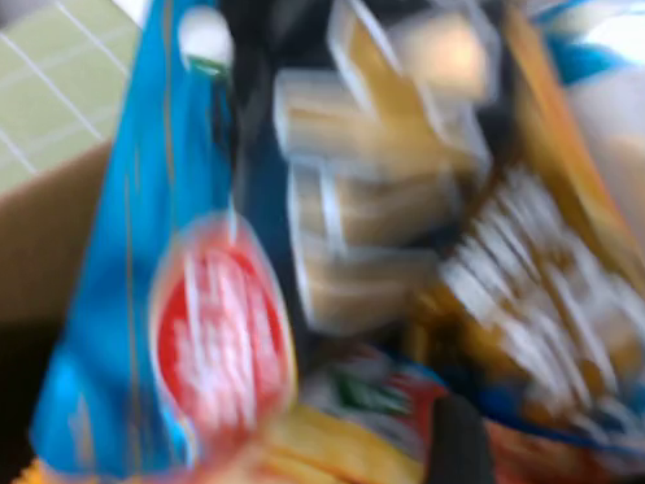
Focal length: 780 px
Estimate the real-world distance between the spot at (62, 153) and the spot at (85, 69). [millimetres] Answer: 63 mm
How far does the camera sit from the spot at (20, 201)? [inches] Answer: 10.3 in
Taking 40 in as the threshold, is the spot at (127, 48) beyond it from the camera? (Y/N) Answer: N
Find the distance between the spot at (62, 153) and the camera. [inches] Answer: 16.5 in
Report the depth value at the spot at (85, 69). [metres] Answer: 0.454 m
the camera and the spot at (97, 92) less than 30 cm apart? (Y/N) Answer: N
